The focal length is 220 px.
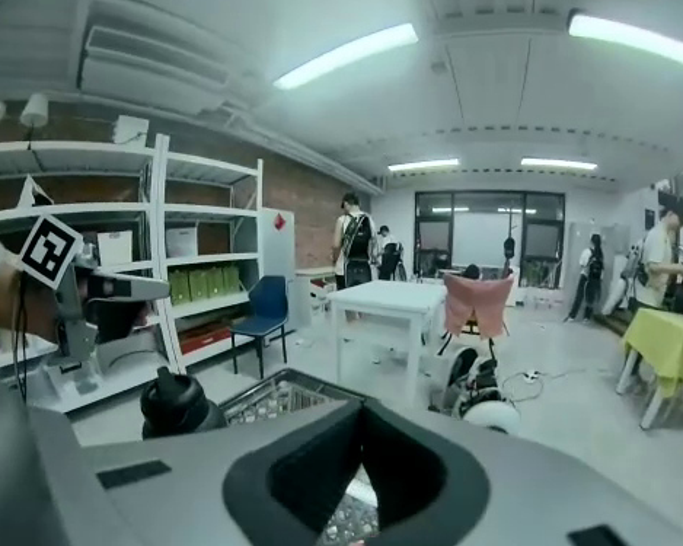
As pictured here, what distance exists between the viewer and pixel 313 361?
2018mm

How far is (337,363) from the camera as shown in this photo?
130.6 cm

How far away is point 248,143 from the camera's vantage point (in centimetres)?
265.9

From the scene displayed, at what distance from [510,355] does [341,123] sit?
143.94 inches

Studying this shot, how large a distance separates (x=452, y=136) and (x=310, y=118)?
2041 mm

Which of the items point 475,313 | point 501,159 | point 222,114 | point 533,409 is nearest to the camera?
point 533,409

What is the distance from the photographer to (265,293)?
2010mm

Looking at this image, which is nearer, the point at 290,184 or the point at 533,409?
the point at 533,409

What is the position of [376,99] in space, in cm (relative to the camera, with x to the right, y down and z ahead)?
(37.0, -208.7, 225.6)

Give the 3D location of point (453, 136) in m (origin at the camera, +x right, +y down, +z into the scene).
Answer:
(1.606, -2.077, 2.745)

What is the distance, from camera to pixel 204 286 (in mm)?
1986

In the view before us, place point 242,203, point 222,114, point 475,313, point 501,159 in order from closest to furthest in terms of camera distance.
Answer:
point 475,313 → point 222,114 → point 242,203 → point 501,159

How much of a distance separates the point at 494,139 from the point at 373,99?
5.828ft

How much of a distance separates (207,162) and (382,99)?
2.038 meters

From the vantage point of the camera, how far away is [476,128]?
8.201 feet

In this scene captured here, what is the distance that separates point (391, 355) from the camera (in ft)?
6.862

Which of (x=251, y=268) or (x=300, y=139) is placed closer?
(x=251, y=268)

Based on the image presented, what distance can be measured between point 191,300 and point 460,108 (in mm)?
3684

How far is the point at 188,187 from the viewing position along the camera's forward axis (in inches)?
82.37

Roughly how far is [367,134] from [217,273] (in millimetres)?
2910

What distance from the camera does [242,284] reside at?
241.2 centimetres

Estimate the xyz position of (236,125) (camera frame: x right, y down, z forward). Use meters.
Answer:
(-1.225, -1.699, 2.203)

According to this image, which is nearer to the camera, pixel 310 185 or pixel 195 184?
pixel 195 184
